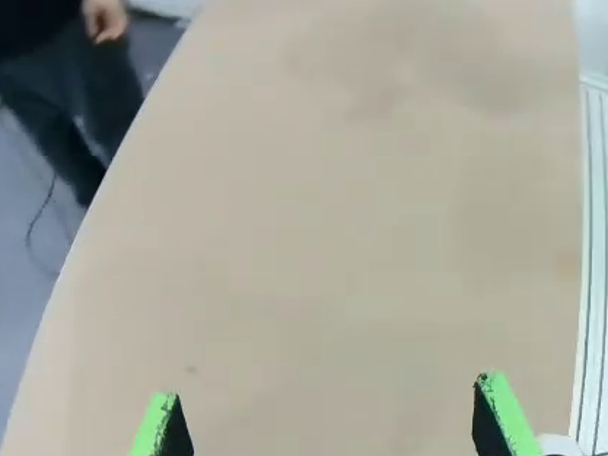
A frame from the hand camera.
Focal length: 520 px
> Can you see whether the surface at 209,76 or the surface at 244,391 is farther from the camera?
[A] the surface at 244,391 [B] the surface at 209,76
[B]
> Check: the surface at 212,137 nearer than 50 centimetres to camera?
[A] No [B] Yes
[A]
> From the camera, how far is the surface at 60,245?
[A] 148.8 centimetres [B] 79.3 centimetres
[A]
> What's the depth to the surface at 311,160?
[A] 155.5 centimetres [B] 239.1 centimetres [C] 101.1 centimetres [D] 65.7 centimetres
[D]
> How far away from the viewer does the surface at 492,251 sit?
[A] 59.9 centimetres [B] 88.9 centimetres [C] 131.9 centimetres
[A]
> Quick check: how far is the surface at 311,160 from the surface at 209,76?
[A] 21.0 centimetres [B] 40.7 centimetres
[A]
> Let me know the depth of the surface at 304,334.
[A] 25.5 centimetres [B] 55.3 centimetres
[B]
